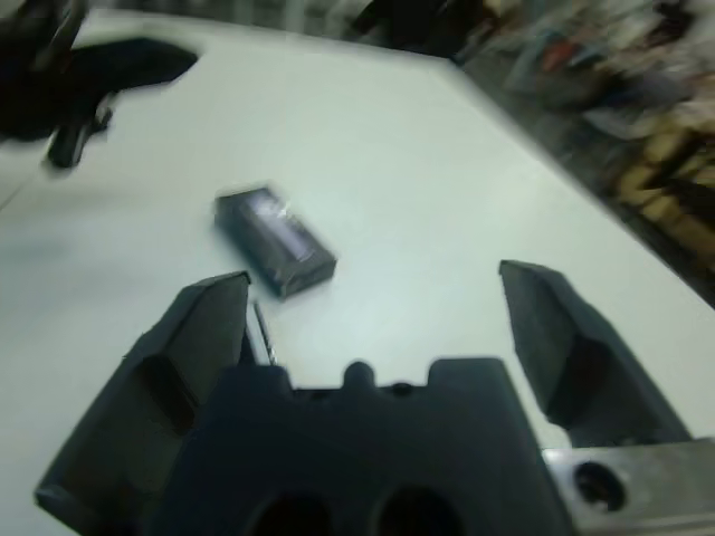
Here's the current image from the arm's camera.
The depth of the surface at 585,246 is 44.8 cm.
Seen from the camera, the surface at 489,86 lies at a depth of 345.3 cm.
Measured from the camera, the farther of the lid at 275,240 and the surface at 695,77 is the surface at 695,77.
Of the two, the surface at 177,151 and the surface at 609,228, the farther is the surface at 609,228.
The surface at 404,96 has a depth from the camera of 65.3 cm.
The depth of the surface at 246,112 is 45.7 cm.
